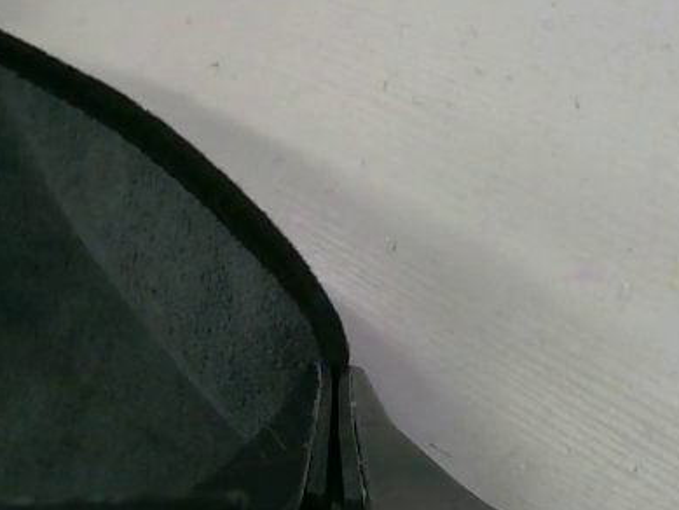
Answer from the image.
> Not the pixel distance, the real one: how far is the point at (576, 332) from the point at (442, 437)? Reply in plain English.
~6.2 cm
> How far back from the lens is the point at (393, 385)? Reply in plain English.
It's about 25.9 cm away.
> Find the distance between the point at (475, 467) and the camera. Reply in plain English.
The camera is 24.1 cm from the point at (475, 467).
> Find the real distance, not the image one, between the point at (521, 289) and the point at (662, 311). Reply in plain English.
Somewhere around 5.0 cm.
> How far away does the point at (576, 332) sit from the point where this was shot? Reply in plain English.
Roughly 24.7 cm.
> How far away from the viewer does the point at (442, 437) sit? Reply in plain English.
Somewhere near 24.8 cm.
